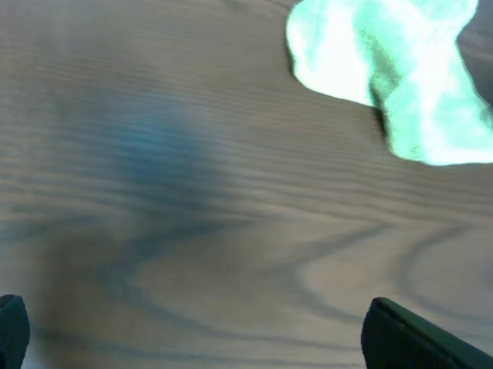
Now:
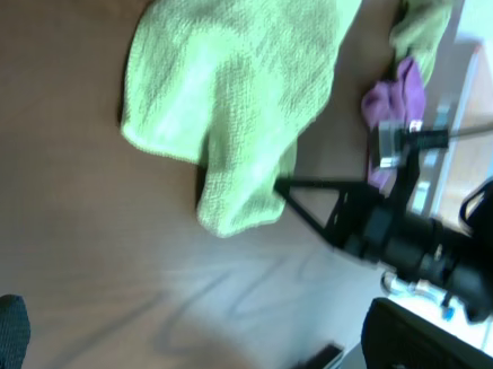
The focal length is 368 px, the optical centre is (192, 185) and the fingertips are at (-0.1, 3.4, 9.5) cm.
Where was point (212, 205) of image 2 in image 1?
[401, 125]
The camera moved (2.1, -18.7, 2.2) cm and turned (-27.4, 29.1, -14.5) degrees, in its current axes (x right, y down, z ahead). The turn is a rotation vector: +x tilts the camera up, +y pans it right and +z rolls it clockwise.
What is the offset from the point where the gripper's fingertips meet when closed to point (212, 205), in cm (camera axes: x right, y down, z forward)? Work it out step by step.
Same point in image 1: (401, 125)
Lens distortion: small
Corrected for the turn = (401, 125) rotated by (27.4, -29.1, 14.5) degrees = (241, -25)
Parallax in y = -25 − 205 = -230 px
Pixels from centre = -25 − 185 = -210 px
Depth = (focal length × move down − pixels from centre × move ahead) / parallax = (368 × (-18.7) − (-210) × 2.2) / (-230) = (-6881.6 − (-462)) / (-230) = -6419.6 / (-230) = 27.9 cm
Right of the camera = (x − centre x) × depth / focal length = (212 − 192) × 27.9 / 368 = 1.5 cm
Down from the camera = (y − centre y) × depth / focal length = (205 − 185) × 27.9 / 368 = 1.5 cm
Offset = (right, down, depth) − fingertips = (1.5, 1.5, 27.9) − (-0.1, 3.4, 9.5) = (1.6, -1.9, 18.4) cm
Between the fingers? no
